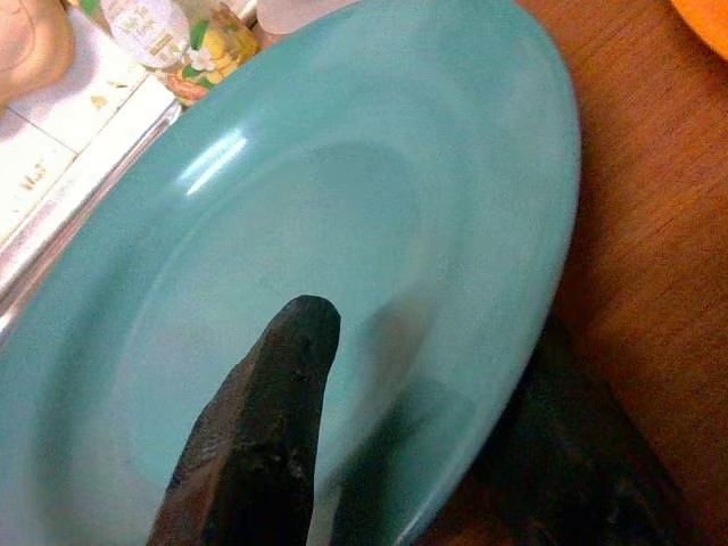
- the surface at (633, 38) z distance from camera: 12cm.
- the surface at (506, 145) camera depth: 10cm.
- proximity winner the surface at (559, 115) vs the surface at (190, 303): The surface at (559, 115).
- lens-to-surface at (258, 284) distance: 16cm.
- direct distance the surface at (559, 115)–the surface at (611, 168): 2cm.
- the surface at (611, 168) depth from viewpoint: 10cm.
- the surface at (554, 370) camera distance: 7cm.
